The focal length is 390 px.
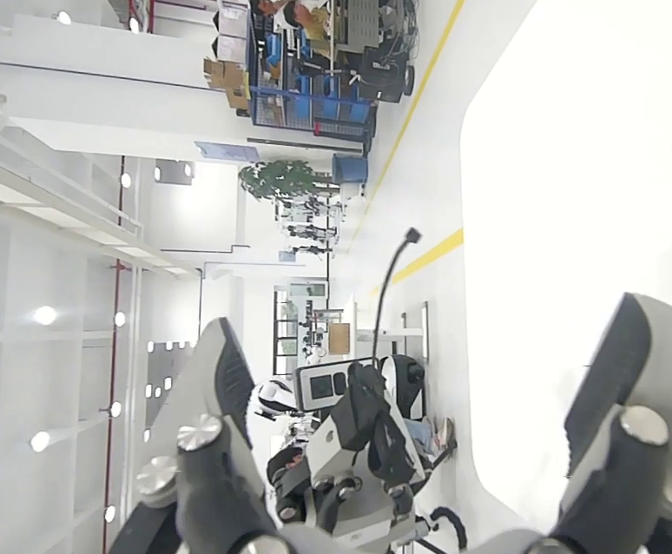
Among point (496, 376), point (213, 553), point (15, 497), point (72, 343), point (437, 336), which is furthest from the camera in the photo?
point (72, 343)

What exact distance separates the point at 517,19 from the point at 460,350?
68.37 inches

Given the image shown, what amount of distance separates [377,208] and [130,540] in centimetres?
498.6

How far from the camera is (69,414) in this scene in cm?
549.9

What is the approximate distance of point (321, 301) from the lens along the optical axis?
272.06 inches

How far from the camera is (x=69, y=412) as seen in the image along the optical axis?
5488mm

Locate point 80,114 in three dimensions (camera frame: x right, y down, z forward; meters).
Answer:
(-2.732, -1.782, 5.086)

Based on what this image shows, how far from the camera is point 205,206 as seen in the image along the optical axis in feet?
24.01

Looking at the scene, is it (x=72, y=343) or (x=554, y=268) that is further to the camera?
(x=72, y=343)

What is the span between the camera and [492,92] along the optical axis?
524 millimetres

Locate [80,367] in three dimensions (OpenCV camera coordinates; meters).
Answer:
(-3.211, 1.217, 5.758)

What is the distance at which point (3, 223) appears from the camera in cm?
499.5

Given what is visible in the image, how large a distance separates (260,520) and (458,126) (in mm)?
2661

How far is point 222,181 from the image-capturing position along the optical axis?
24.050 feet

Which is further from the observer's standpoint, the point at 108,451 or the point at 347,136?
the point at 108,451

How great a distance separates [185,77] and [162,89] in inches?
11.56

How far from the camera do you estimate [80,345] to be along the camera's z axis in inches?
226.77

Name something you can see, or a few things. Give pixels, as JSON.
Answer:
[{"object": "black zip tie", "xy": [386, 289]}]
